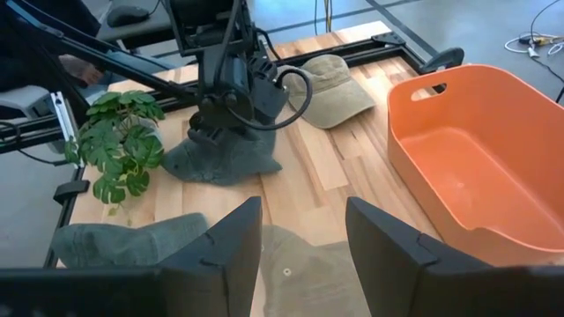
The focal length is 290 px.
forward end effector travel left to the grey hat at (220, 165): 35.9 cm.
sideways offset of the grey hat at (220, 165) from fingertips: 11.3 cm to the left.
